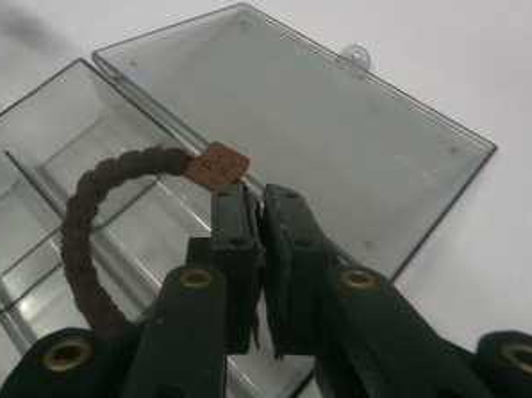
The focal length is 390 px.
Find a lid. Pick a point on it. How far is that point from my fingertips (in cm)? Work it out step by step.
Where the fingertips would meet: at (246, 220), depth: about 11.2 cm
Lid: at (238, 82), depth: about 24.3 cm
Ahead = object depth - fingertip depth = 24.3 - 11.2 = 13.1 cm
Right of the fingertips: about 0.5 cm
Down from the fingertips: about -7.8 cm
Distance = sqrt(ahead^2 + right^2 + down^2) = sqrt(13.1^2 + 0.5^2 + (-7.8)^2) = 15.3 cm
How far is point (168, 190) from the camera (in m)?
0.212
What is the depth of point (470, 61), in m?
0.233
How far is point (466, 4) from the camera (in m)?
0.255
